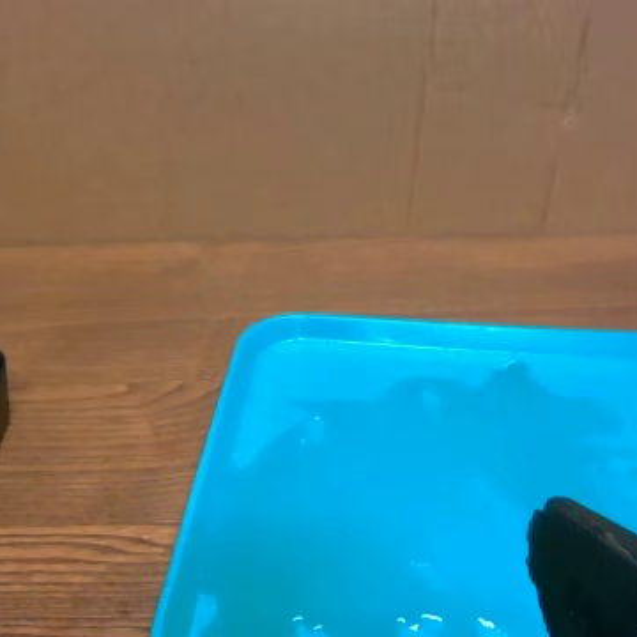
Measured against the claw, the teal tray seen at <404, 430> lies right.
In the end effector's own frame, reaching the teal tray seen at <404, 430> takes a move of 0.091 m right, 0.143 m down and 0.216 m forward.
